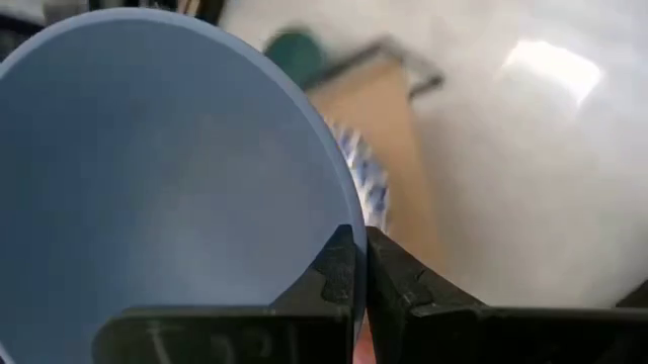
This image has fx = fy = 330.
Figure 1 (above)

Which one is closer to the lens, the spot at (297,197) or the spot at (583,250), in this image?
The closer one is the spot at (297,197).
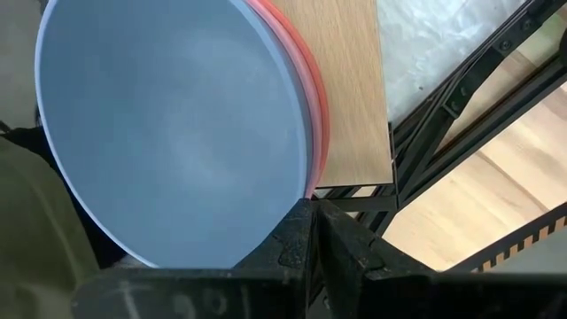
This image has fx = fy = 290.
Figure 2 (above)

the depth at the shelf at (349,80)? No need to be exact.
Close to 19 cm.
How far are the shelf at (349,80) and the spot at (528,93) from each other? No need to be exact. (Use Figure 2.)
roughly 21 cm
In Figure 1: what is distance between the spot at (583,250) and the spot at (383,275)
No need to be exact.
Roughly 41 cm in a straight line.
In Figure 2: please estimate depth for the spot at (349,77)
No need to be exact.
Depth: 19 cm.
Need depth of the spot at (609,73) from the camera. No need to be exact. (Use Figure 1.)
It's about 35 cm away.
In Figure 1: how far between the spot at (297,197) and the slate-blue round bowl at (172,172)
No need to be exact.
Somewhere around 6 cm.
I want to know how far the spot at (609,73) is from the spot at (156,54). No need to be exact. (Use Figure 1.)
Roughly 44 cm.
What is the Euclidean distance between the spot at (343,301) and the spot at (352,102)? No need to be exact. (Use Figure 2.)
That's roughly 15 cm.
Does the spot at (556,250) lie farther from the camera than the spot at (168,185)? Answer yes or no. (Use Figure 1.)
Yes.
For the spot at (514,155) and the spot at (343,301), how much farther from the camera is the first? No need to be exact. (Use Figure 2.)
The gap is 23 cm.
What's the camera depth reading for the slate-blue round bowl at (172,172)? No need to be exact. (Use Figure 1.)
Around 15 cm.
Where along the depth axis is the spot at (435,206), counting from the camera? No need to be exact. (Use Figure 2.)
34 cm from the camera.
